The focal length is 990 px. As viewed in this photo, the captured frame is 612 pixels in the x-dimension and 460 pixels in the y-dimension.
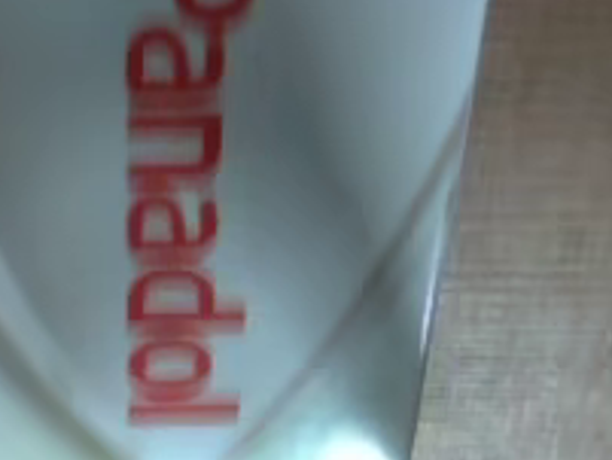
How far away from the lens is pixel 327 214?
96mm

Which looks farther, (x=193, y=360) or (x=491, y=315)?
(x=491, y=315)

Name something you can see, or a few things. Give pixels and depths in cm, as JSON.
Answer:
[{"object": "Panadol box", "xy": [162, 333], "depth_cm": 9.7}]

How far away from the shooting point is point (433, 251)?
0.100 meters

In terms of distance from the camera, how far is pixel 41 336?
0.311ft

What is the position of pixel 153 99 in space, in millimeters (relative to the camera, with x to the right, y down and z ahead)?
(-14, -12, 89)

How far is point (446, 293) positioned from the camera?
0.131 meters

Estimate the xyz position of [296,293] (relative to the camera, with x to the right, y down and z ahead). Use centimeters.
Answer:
(-0.1, 0.6, 9.9)

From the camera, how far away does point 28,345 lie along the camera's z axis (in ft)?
0.311

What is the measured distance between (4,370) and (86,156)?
2.4 cm

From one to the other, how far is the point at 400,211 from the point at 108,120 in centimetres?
2.9

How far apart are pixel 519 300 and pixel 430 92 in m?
0.047

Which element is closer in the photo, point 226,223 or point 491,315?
point 226,223

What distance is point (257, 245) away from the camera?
0.096 m

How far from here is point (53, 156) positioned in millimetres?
88

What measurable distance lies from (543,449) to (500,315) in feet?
0.074

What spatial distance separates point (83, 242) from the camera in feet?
0.301
